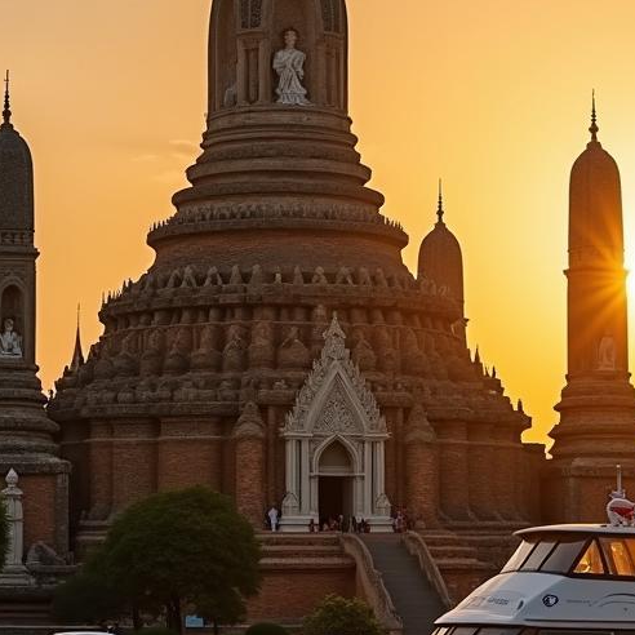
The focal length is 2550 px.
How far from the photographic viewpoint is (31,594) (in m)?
77.5

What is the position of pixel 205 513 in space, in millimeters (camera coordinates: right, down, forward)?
(-3061, 5362, 70034)

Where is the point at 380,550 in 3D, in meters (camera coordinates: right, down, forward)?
(1.92, 7.13, 78.14)

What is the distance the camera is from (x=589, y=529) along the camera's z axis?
162 feet

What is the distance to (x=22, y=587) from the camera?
257 ft

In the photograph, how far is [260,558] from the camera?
2846 inches

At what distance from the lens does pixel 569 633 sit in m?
48.4

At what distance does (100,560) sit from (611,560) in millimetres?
24309

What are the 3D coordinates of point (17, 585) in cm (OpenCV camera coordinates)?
(-923, 824, 7866)

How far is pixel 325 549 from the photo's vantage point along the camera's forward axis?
257 ft

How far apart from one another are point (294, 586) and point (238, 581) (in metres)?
8.08

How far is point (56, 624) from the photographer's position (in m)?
73.0

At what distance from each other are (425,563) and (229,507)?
27.4 ft

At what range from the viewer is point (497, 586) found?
165 ft

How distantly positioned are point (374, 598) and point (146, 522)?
26.9ft

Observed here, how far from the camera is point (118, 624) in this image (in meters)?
73.3

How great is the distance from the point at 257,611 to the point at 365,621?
39.2 ft

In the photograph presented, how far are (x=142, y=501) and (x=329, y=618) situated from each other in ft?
31.0
